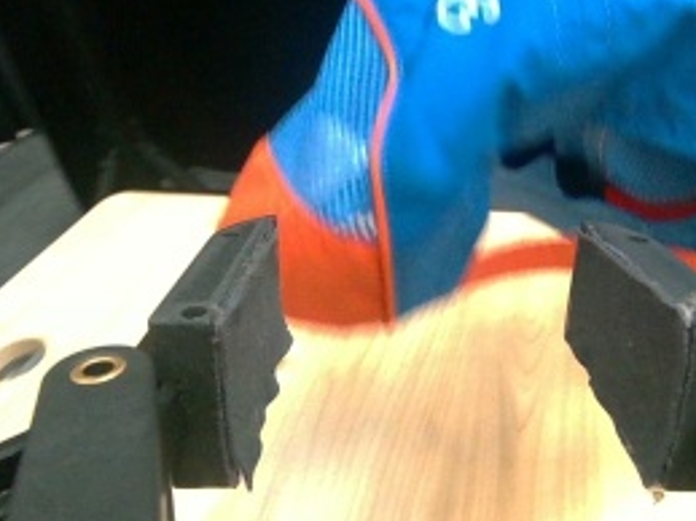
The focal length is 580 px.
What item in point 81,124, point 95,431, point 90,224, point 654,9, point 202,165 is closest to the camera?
point 95,431

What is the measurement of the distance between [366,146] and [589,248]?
60 mm

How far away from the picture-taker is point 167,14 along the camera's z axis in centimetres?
141.8

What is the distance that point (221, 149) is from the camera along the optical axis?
164.7 cm

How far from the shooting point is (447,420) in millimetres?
369

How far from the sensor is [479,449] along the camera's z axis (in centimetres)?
34.9

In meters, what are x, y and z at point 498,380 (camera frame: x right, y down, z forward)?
(0.102, 0.080, 0.389)

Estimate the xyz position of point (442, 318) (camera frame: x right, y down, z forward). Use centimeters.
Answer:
(7.2, 4.4, 44.3)

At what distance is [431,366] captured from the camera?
40.7 cm

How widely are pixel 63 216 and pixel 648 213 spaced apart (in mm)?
1971

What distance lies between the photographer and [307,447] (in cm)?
36.8

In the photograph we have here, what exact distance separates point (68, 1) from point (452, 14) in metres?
1.397

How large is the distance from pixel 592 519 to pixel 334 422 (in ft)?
0.525

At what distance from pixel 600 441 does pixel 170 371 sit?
1.085 ft

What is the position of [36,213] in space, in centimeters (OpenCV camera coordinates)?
(-99.6, -15.2, 189.3)

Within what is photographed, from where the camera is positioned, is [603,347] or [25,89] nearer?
[603,347]

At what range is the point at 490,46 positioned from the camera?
0.128 metres

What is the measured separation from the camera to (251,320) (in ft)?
0.281

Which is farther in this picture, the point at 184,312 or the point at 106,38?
the point at 106,38

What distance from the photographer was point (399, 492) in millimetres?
335

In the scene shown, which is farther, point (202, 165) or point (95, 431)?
point (202, 165)

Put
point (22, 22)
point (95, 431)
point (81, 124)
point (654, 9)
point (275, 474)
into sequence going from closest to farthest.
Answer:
point (95, 431)
point (654, 9)
point (275, 474)
point (22, 22)
point (81, 124)

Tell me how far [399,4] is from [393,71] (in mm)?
16
